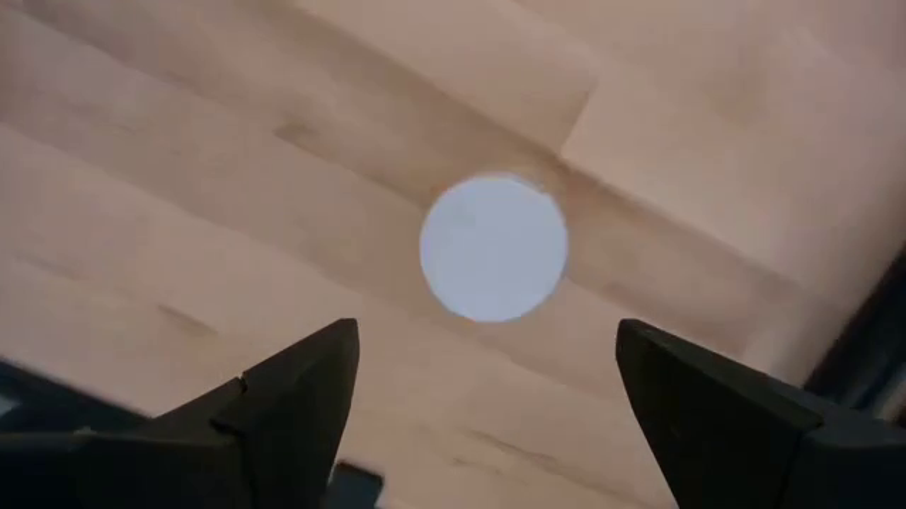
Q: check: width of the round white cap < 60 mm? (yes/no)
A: Yes
